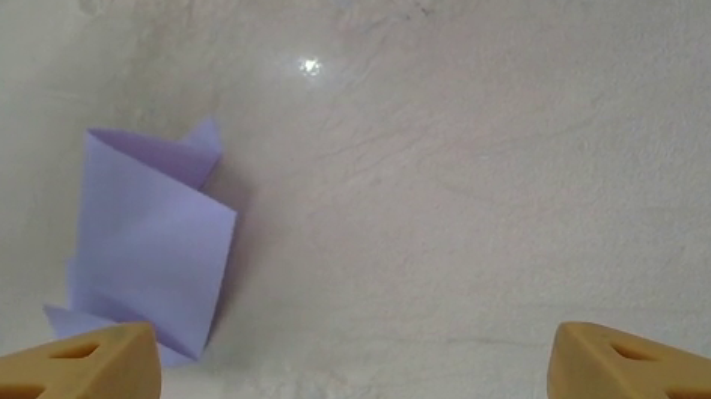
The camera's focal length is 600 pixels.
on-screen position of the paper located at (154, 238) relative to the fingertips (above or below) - above
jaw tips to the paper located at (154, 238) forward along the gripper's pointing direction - 0.19 metres
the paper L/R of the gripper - left
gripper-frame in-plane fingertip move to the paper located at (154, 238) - 0.11 metres left, 0.12 metres down
